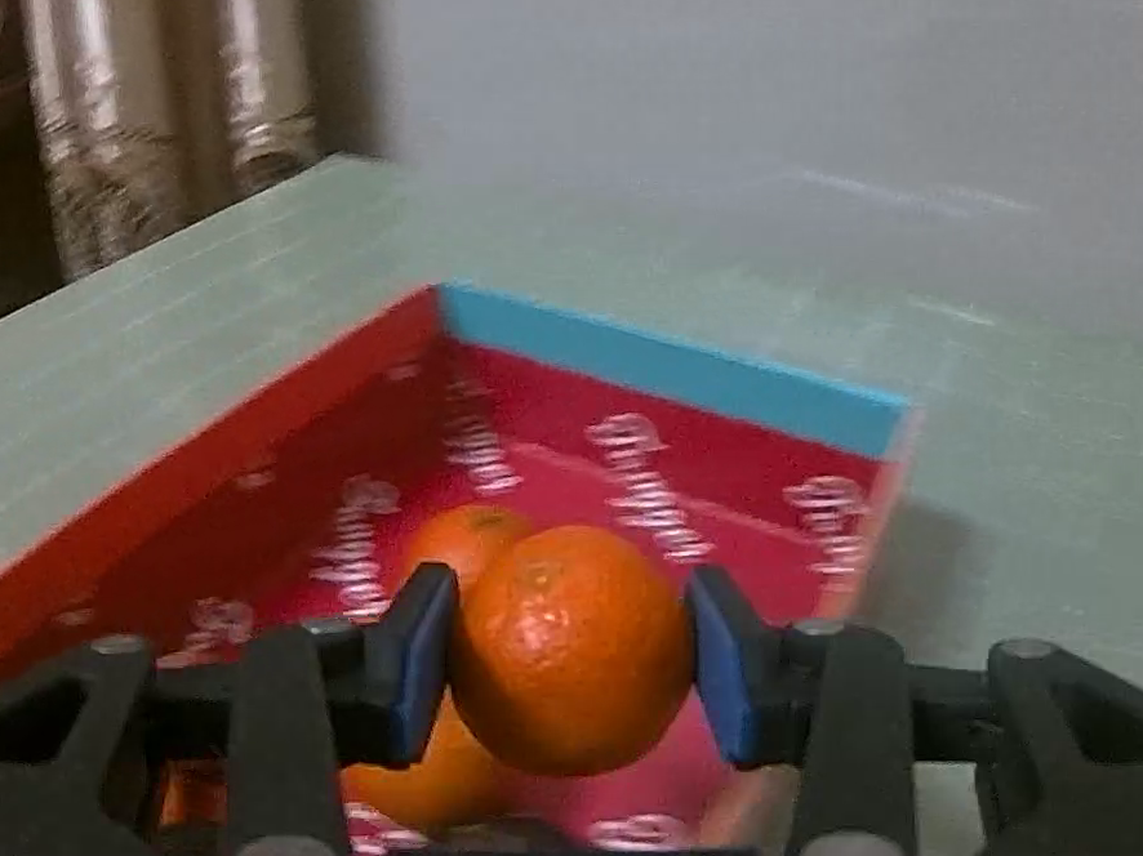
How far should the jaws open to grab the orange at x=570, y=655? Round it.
0.03 m

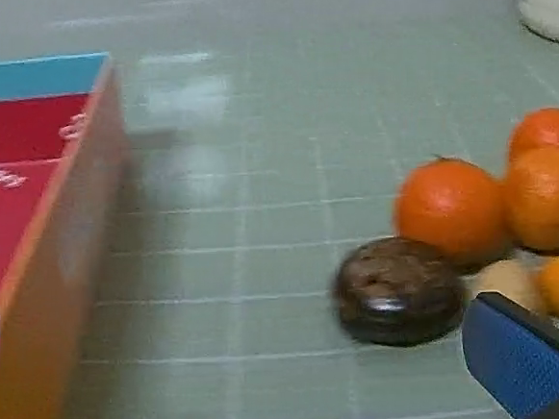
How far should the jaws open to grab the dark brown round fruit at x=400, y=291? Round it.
0.04 m

